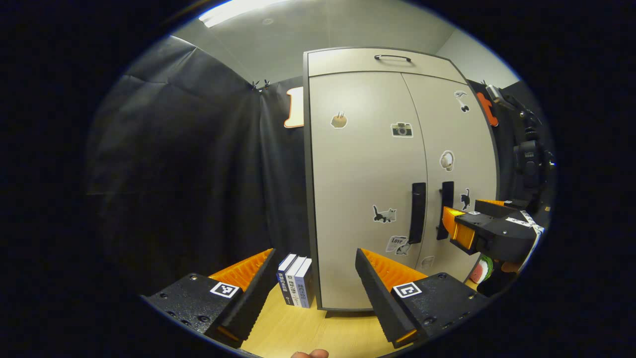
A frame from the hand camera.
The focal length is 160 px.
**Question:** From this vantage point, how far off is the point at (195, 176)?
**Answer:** The point at (195, 176) has a depth from the camera of 432 mm.

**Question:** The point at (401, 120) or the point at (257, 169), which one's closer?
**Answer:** Of the two, the point at (257, 169) and the point at (401, 120), the one nearest the camera is the point at (401, 120).

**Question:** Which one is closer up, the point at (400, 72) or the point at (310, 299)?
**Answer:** Between the point at (400, 72) and the point at (310, 299), the one more in the foreground is the point at (400, 72).

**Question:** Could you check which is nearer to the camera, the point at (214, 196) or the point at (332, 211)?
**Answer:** Checking the point at (214, 196) against the point at (332, 211), the one with less depth is the point at (332, 211).

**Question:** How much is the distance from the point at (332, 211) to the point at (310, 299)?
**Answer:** Going straight from the point at (332, 211) to the point at (310, 299) covers 505 mm.

